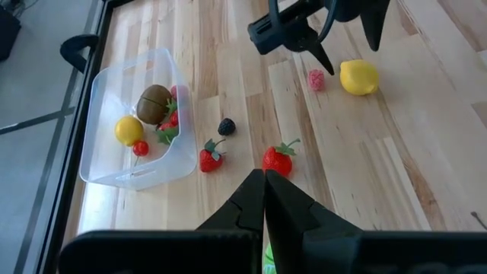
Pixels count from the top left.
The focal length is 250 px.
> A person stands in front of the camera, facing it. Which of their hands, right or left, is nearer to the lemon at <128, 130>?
right
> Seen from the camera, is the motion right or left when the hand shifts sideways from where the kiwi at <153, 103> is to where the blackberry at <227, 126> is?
right
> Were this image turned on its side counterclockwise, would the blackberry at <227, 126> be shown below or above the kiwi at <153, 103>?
above
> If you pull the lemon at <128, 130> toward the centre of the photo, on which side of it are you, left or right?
right
